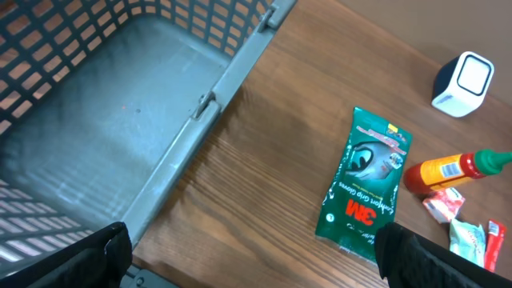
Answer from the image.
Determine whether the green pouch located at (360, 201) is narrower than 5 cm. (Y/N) N
